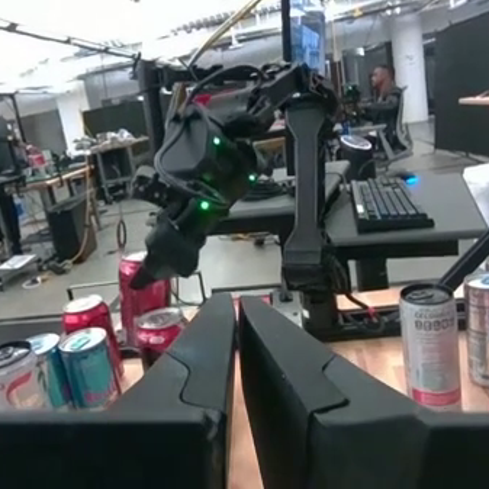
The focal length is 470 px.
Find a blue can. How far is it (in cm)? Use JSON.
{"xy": [83, 348], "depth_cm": 48.8}
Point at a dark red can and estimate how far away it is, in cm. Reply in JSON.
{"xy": [161, 324], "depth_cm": 53.9}
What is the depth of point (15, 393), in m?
0.436
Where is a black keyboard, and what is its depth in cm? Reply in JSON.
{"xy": [386, 211], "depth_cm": 107.1}
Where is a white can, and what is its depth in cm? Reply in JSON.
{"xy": [425, 305], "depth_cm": 49.8}
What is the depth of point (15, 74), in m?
5.370
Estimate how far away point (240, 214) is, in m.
1.162
